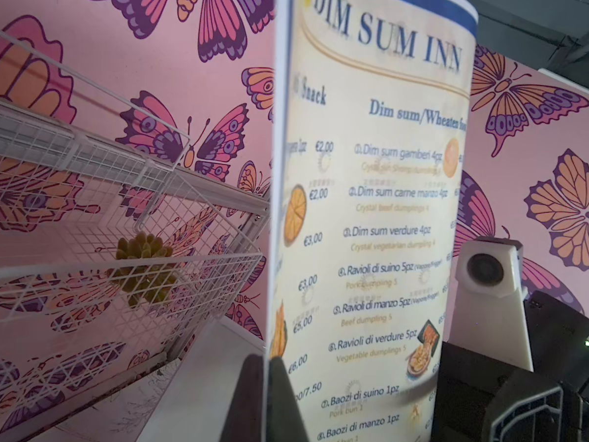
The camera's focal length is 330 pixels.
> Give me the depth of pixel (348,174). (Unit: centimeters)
about 12.5 cm
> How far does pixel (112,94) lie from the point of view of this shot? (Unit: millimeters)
about 305 mm
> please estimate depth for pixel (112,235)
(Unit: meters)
about 0.419 m
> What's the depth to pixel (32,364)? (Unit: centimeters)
about 43.2 cm
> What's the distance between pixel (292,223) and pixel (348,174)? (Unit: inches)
about 1.3 in
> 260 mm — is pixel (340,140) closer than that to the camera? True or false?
true
